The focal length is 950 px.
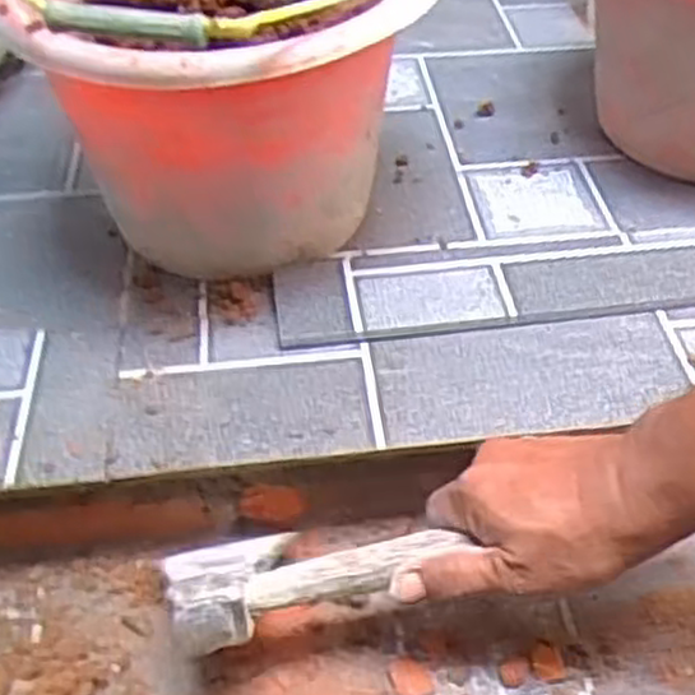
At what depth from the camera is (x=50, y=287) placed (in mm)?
657

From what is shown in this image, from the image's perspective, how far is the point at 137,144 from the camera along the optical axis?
0.544 m

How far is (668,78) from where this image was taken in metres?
0.658

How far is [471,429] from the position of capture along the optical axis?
1.814 feet

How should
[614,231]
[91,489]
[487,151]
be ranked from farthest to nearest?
[487,151], [614,231], [91,489]

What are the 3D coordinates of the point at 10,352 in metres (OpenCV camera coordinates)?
(-0.211, 0.003, 0.612)

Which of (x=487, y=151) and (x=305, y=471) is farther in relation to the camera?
(x=487, y=151)

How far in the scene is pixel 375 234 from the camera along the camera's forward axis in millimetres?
690

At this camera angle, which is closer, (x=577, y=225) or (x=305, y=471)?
(x=305, y=471)

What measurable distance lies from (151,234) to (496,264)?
0.230m

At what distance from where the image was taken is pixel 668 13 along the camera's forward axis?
612 millimetres

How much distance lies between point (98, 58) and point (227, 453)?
0.741 feet

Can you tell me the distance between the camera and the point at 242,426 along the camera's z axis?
1.845 feet

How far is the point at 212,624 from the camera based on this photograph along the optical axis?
18.57 inches

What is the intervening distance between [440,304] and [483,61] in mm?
373

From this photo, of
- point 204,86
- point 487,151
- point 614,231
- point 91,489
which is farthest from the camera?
point 487,151

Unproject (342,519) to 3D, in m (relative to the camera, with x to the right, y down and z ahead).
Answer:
(-0.003, 0.107, 0.596)

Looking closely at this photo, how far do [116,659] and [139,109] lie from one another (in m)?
0.306

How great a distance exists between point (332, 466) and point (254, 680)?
0.406 feet

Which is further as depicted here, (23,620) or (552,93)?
(552,93)

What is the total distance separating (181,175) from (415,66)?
1.267 feet

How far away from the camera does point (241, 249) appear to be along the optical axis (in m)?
0.622

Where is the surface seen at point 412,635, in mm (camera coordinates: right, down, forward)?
(38, 165, 548)
